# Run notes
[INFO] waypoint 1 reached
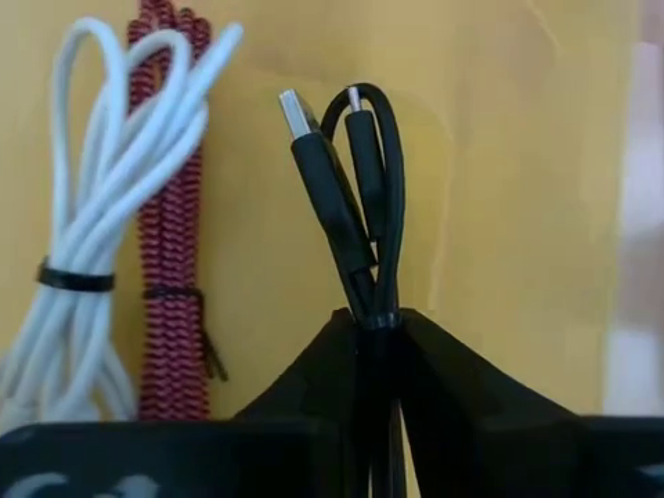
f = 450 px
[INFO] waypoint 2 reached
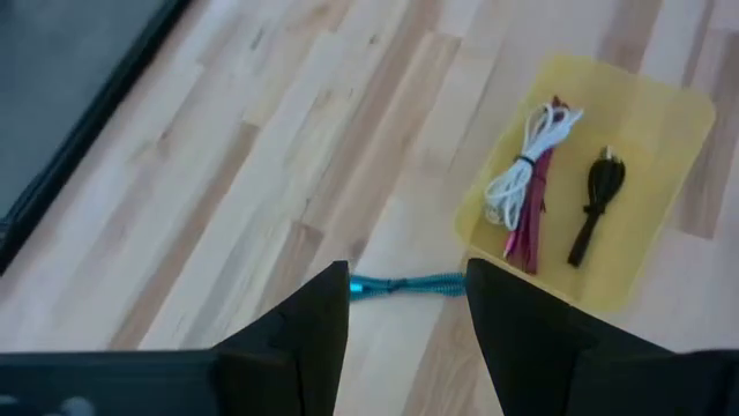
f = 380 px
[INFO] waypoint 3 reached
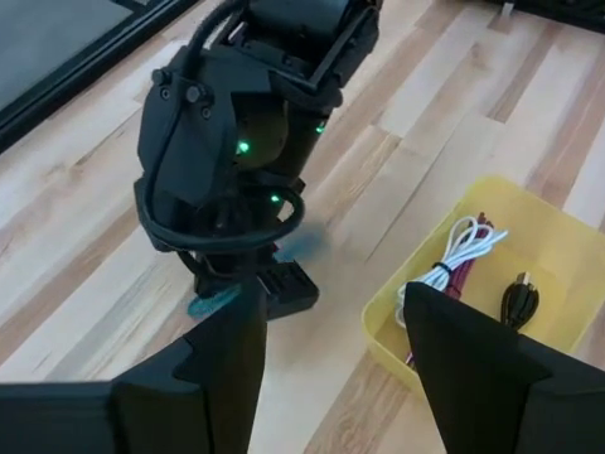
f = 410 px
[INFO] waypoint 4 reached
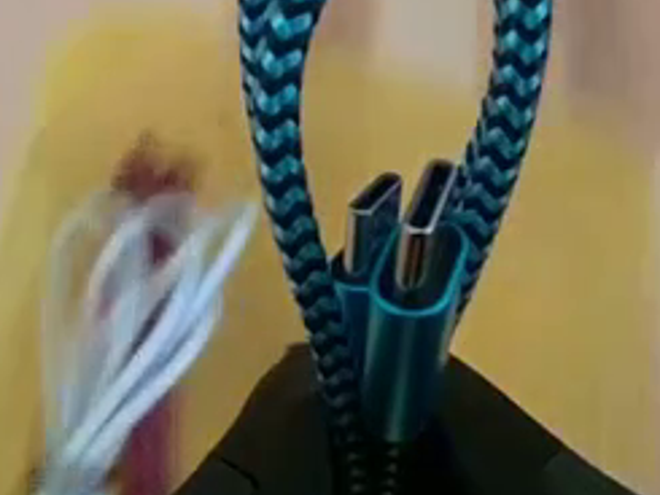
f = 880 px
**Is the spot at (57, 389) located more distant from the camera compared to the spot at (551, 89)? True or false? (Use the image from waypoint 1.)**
False.

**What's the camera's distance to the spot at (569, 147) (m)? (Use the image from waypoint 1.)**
The spot at (569, 147) sits about 0.163m away.

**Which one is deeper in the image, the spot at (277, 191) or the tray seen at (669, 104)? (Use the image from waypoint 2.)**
The spot at (277, 191), I'd say.

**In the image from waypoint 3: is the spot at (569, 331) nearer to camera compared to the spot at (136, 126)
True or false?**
True.

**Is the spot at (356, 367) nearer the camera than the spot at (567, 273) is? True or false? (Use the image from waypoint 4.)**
True.

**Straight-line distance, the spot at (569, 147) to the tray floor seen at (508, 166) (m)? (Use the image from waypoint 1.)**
About 0.027m, straight-line.

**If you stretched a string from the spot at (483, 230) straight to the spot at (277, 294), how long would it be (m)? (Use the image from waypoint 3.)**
They're about 0.195m apart.

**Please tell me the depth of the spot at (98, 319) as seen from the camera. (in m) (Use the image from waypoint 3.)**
The depth is 0.382m.

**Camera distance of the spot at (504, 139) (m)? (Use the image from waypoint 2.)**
Roughly 0.370m.

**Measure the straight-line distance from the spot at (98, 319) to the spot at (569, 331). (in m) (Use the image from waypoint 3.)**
approx 0.405m

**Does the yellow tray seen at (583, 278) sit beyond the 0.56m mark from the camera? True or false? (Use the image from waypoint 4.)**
False.

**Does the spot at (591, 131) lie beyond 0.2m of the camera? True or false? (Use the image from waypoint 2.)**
True.

